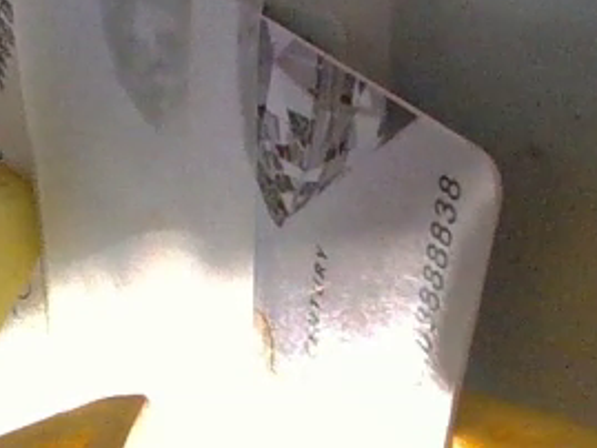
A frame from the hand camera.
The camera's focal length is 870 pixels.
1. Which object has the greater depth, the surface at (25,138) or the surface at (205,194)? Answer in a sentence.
The more distant is the surface at (25,138).
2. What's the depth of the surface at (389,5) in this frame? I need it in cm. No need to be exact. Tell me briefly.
Maybe 10 cm.
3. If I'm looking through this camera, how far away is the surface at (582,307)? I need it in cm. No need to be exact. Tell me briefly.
Estimated at 10 cm.
